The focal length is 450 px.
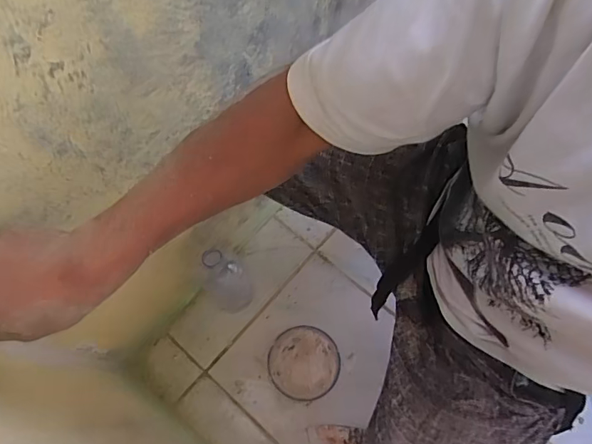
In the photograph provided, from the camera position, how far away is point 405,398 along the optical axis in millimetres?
523

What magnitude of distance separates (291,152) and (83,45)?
0.575 ft

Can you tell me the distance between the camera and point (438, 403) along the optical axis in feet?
1.67

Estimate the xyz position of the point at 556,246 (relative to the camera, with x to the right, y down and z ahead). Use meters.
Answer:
(0.170, 0.016, 0.294)

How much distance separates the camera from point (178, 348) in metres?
0.81

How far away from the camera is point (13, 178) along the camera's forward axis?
1.170 feet

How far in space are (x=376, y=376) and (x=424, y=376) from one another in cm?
25.3

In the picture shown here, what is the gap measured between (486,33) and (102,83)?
292 mm

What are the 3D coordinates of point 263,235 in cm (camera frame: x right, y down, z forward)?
(-6.4, 2.7, 88.3)

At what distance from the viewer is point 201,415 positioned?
2.504 ft

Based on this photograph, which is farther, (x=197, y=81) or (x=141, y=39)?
(x=197, y=81)

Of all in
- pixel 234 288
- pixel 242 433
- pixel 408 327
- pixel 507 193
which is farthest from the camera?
pixel 234 288

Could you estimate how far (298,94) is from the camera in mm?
342

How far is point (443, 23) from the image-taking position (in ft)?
0.82

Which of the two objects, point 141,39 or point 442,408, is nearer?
point 141,39

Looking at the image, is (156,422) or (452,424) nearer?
(452,424)

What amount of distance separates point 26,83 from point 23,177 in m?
0.08

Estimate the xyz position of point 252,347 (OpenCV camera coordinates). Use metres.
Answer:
(-0.077, 0.223, 0.789)

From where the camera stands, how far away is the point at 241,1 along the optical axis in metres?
0.44

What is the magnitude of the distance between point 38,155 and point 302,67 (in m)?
0.23

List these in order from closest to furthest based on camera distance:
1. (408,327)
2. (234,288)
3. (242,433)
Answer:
(408,327) → (242,433) → (234,288)

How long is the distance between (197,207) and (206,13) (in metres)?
0.19

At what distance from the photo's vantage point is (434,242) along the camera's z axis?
0.54 m
